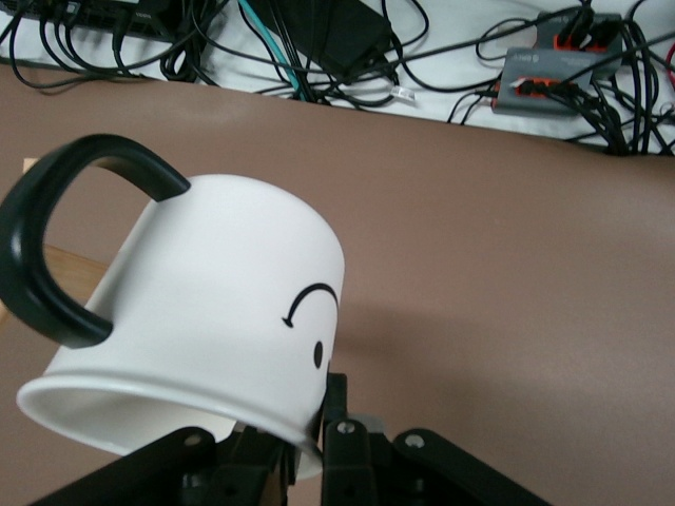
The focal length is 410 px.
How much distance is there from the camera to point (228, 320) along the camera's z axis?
11.4 centimetres

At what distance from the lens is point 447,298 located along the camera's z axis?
423mm

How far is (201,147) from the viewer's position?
0.48m

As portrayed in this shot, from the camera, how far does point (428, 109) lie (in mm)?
486

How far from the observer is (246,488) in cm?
8.6

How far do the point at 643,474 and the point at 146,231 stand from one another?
472mm

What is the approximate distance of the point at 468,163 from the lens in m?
0.46

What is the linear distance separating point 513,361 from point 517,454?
8.7 cm

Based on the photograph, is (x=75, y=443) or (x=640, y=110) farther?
(x=640, y=110)

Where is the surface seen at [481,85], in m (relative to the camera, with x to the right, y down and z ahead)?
(0.168, -0.205, 0.485)

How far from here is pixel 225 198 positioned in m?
0.14

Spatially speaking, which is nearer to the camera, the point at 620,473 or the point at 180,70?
the point at 620,473

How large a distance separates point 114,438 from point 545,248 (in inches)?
16.44

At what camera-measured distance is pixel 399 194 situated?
0.45 meters

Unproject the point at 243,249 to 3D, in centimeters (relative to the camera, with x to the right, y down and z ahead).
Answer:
(-3.1, -0.3, 12.8)

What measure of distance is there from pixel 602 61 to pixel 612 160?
0.342 ft

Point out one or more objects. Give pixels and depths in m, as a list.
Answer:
- small grey box (538, 74): 0.436 m
- cup (212, 286): 0.118 m

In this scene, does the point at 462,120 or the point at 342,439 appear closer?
the point at 342,439
